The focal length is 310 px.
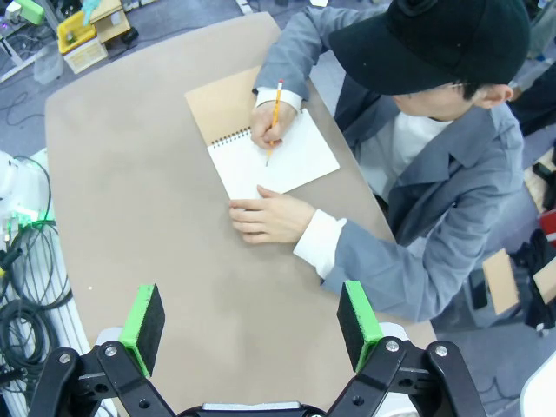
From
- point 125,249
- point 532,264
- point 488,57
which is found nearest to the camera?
point 488,57

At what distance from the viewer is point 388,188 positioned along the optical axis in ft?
2.44

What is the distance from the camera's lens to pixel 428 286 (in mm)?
473

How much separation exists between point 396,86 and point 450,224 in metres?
0.29

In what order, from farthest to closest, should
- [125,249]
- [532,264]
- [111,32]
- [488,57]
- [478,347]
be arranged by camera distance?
[111,32], [478,347], [532,264], [125,249], [488,57]

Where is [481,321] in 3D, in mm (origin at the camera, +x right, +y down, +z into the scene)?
(777, 404, 988)

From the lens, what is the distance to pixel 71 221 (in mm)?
525

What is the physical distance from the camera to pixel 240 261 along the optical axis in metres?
0.53

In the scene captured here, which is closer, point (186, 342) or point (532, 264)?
point (186, 342)

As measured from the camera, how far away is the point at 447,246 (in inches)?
18.32

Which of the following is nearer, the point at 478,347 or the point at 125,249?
the point at 125,249

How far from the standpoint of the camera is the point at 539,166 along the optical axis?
1574 mm

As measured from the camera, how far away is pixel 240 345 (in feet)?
1.62

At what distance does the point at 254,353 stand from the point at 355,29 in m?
0.49

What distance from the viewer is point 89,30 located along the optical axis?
1470 millimetres

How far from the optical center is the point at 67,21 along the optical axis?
1.44 metres

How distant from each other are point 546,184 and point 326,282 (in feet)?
6.89

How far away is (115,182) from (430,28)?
0.56 m

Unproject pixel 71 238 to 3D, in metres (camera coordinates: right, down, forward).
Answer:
(-0.400, 0.044, 0.517)

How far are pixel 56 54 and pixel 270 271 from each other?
2.13 metres

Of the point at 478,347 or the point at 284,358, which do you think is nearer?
the point at 284,358

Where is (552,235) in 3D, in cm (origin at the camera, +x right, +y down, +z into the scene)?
(166.3, 12.4, 139.8)

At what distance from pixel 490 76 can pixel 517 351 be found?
1.84 metres
